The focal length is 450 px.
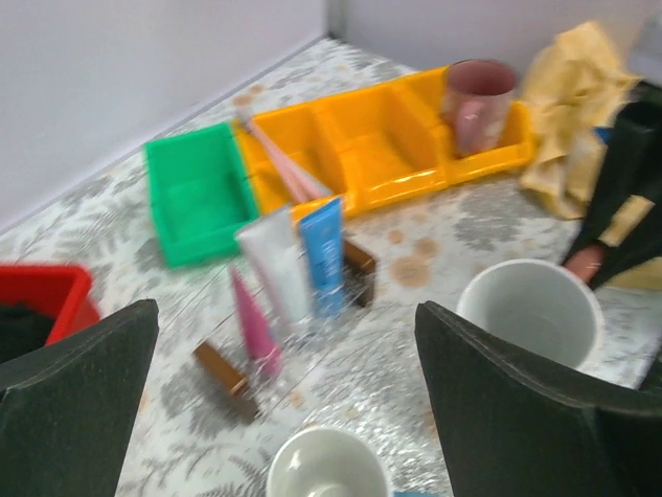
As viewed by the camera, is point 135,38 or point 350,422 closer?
point 350,422

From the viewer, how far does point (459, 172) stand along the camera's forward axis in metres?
0.579

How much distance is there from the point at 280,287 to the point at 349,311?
0.133m

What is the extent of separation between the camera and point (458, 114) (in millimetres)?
558

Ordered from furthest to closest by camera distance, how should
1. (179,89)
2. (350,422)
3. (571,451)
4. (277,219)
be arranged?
(179,89) → (350,422) → (277,219) → (571,451)

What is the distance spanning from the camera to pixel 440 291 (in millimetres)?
511

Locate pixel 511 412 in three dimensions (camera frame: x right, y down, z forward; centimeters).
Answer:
(3.5, 3.2, 8.9)

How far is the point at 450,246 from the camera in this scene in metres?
0.553

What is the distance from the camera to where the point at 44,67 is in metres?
0.562

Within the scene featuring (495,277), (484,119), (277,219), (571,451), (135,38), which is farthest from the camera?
(135,38)

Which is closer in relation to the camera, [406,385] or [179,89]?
[406,385]

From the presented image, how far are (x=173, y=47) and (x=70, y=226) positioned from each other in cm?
32.3

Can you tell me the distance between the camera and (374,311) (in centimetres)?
49.7

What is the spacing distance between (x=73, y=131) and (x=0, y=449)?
683 mm

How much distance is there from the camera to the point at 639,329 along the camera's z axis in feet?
1.561

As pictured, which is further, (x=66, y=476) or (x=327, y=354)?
(x=327, y=354)

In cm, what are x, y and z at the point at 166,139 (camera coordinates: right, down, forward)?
(-21.9, -14.5, 58.2)

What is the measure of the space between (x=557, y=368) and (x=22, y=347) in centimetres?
47.6

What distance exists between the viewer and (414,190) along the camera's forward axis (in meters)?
0.572

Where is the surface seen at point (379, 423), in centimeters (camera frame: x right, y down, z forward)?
(4.4, 16.2, 42.0)

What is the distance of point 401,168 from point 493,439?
0.570 metres

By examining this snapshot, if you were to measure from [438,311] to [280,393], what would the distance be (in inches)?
13.40

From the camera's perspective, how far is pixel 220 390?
44.4 centimetres
